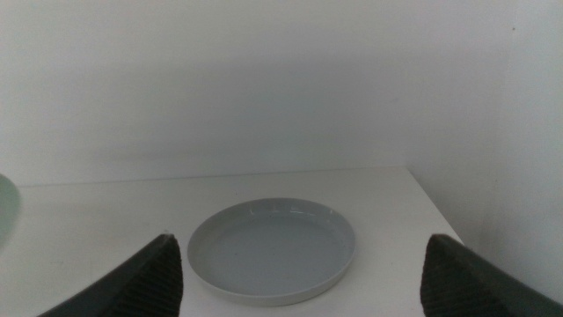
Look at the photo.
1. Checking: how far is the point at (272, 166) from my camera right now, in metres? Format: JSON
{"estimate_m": 0.665}
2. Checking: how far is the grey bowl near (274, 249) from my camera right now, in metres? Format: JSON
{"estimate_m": 0.456}
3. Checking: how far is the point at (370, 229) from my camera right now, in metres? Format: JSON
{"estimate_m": 0.495}
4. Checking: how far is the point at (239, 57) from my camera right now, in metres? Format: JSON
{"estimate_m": 0.597}
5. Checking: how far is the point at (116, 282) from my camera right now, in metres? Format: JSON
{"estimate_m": 0.087}
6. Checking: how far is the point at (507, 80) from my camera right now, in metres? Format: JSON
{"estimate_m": 0.613}
